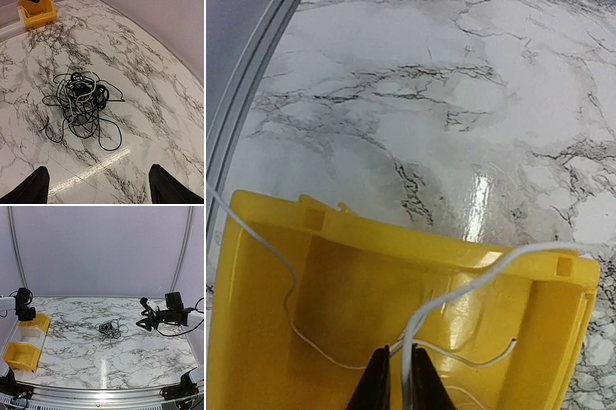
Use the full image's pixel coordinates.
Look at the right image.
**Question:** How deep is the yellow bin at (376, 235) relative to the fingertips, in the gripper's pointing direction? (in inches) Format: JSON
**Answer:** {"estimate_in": 0.7}

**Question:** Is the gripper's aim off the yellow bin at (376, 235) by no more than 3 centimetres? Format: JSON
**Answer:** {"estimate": false}

